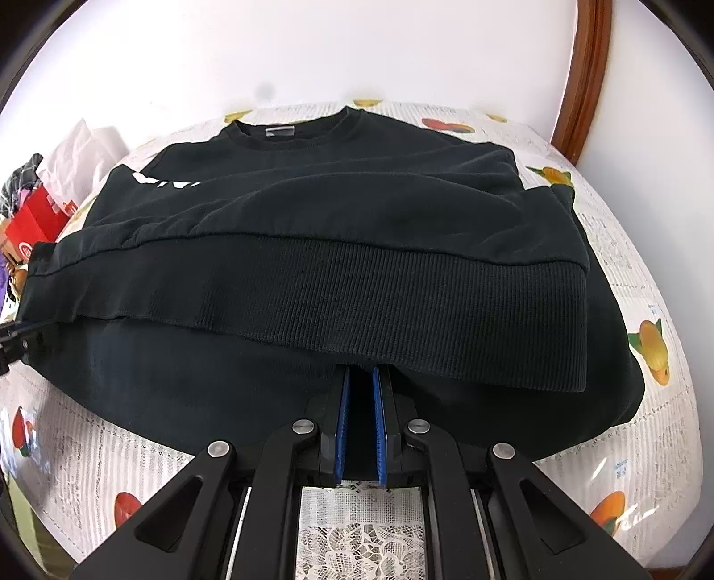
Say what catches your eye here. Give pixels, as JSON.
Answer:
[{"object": "table", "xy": [647, 277]}]

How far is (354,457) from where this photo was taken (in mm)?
109

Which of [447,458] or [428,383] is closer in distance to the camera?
[447,458]

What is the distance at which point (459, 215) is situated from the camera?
0.123 meters

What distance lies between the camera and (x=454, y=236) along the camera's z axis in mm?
117

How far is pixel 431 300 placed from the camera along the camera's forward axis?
0.348 feet

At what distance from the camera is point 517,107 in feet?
1.294

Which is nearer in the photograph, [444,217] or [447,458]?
[447,458]

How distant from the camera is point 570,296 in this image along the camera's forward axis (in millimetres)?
89

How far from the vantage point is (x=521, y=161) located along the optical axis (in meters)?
0.277

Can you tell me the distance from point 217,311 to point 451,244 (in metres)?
0.118

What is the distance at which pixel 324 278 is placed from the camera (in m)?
0.115

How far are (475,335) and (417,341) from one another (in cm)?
2.3

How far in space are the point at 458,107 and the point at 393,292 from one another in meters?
0.511

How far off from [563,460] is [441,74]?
57.5 cm

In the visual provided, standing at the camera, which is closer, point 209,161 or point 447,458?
point 447,458

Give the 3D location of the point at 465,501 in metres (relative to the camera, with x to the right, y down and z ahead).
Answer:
(0.023, 0.045, 0.046)

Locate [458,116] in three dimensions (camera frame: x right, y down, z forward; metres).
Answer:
(0.161, -0.312, 0.365)
